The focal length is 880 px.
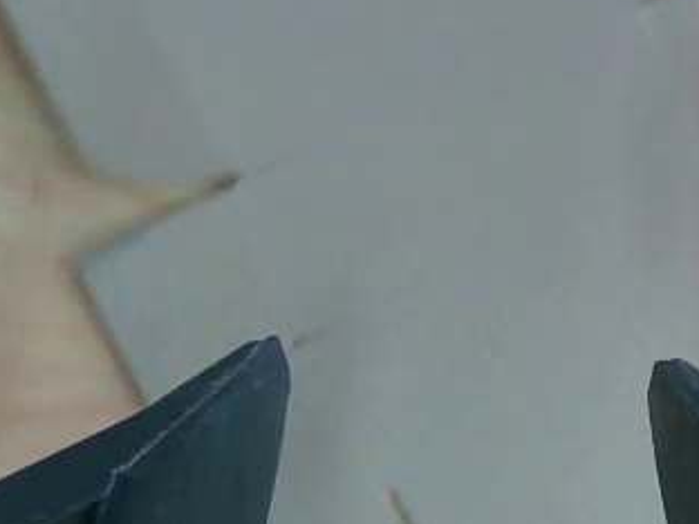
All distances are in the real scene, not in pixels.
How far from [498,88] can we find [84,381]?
0.21m

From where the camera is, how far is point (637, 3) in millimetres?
450

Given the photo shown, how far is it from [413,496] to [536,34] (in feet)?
0.72

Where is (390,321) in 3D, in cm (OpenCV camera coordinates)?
(1.6, 2.2, 33.2)

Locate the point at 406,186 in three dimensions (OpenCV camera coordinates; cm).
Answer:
(2.3, -3.0, 34.8)

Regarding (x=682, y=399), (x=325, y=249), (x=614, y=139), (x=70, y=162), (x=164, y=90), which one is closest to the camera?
(x=682, y=399)

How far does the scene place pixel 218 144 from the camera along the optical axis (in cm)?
31.0

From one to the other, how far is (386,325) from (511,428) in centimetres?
7.2

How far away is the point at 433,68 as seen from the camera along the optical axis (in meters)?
0.37

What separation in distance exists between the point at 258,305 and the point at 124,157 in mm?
65

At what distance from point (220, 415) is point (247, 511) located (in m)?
0.02

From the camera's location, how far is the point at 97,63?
0.961 ft

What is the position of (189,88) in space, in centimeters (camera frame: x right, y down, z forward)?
(-5.4, -5.9, 30.7)

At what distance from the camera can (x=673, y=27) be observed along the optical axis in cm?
46.1

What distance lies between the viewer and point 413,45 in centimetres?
36.3

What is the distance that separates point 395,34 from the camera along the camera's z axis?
0.36 m

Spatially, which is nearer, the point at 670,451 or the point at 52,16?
the point at 670,451

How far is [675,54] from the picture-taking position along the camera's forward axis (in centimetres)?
45.8

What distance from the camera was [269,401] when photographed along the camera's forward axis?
0.15m

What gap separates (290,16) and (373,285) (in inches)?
4.16

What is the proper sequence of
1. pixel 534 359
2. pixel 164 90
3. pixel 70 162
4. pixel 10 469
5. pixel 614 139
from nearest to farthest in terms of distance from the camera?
pixel 10 469
pixel 70 162
pixel 164 90
pixel 534 359
pixel 614 139

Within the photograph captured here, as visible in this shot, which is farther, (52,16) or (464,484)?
(464,484)

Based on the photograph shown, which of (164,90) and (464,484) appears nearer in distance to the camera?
(164,90)
